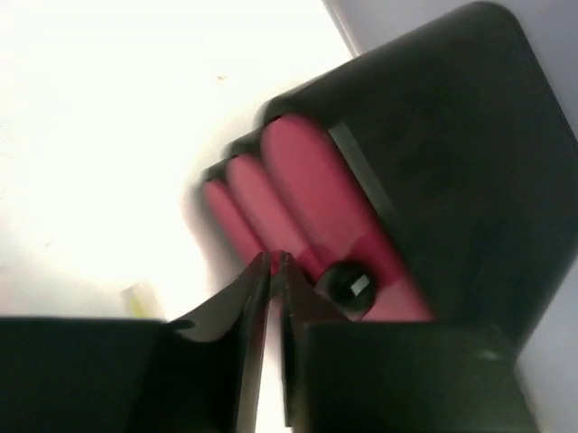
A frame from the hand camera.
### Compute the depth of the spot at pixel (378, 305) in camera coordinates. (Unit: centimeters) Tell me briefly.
About 18.4 cm from the camera.

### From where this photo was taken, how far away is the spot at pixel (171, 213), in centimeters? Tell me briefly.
Roughly 29.1 cm.

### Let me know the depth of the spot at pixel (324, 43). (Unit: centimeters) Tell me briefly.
Around 39.5 cm.

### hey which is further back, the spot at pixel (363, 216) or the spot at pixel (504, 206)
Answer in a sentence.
My answer is the spot at pixel (504, 206).

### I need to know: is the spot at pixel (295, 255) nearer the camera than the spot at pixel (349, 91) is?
No

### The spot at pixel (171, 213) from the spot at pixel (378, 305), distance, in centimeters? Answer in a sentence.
They're about 18.6 cm apart.

